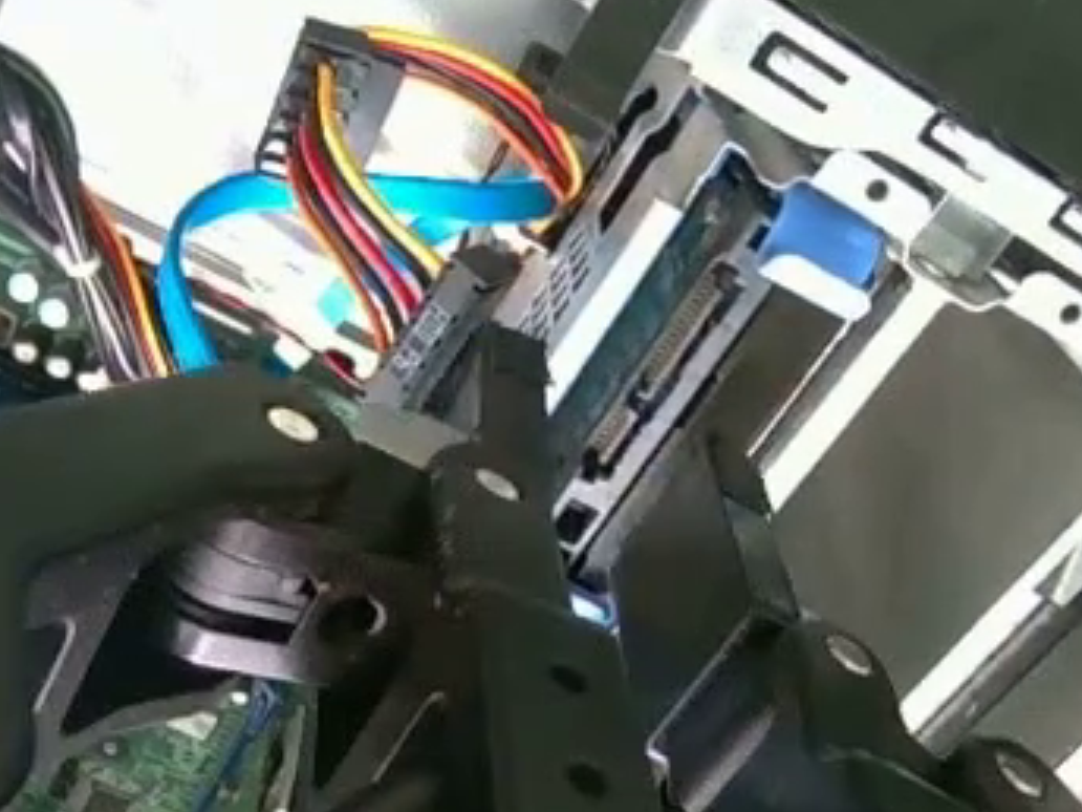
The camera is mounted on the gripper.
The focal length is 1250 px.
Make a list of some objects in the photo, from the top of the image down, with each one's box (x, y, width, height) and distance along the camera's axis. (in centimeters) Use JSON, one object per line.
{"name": "multicolored wire bundle", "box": [289, 28, 296, 321], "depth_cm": 16.2}
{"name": "blue flat cable", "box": [157, 173, 397, 198], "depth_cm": 22.0}
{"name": "multicolored wire bundle", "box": [79, 186, 97, 192], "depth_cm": 27.0}

